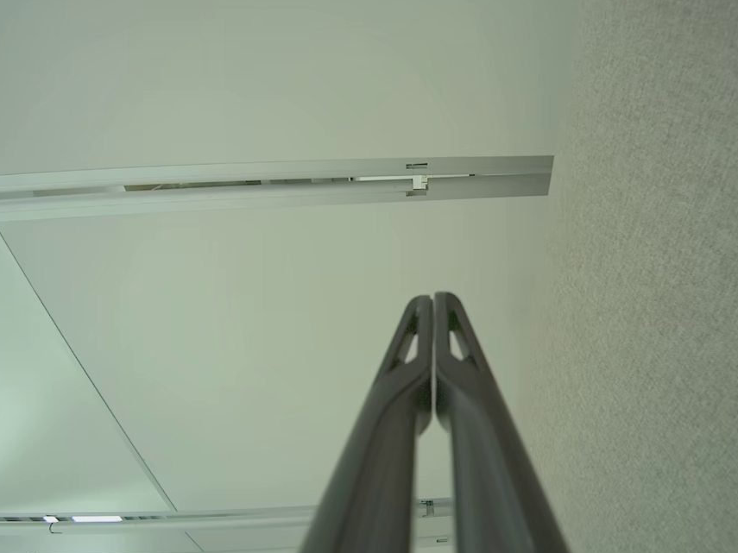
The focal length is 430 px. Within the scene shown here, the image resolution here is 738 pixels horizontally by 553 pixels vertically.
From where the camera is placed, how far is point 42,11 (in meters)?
0.632

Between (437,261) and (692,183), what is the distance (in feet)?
2.132

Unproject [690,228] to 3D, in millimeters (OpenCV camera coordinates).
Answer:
(146, -22, 176)

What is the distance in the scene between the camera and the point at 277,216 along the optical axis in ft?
2.606

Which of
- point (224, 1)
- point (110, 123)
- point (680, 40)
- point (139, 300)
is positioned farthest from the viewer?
point (139, 300)

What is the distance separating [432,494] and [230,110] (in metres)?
1.141

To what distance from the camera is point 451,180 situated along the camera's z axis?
0.727 metres

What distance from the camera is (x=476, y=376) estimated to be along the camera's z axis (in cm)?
7.6

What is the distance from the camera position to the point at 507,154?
685 millimetres

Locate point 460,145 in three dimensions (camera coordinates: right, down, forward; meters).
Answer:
(0.152, -0.215, 0.682)

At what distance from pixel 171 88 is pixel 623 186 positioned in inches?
26.46

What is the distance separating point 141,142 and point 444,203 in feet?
1.683

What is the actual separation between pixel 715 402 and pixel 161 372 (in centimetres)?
109.6

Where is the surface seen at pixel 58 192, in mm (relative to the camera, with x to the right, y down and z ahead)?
(-546, -148, 805)

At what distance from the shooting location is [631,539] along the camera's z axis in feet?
0.776

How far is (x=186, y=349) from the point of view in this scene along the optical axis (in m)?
1.003

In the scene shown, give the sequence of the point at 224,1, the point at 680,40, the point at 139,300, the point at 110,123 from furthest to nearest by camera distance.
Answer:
the point at 139,300
the point at 110,123
the point at 224,1
the point at 680,40

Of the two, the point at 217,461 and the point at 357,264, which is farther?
the point at 217,461

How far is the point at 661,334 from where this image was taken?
0.199m

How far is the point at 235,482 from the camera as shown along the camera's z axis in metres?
1.306

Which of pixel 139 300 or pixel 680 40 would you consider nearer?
pixel 680 40

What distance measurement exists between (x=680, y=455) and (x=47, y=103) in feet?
2.982

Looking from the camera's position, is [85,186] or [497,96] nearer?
[497,96]
